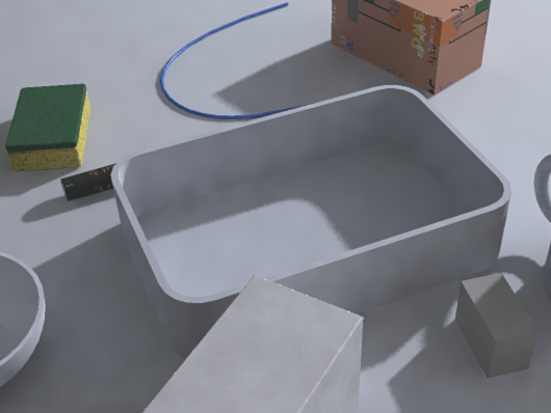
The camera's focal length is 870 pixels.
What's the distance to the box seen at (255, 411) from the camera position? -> ~41.9 centimetres
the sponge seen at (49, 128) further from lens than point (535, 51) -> no
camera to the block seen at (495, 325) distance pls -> ~51.6 centimetres
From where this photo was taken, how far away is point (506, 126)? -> ~72.8 centimetres
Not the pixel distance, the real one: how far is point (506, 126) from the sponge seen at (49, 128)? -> ~37.6 centimetres
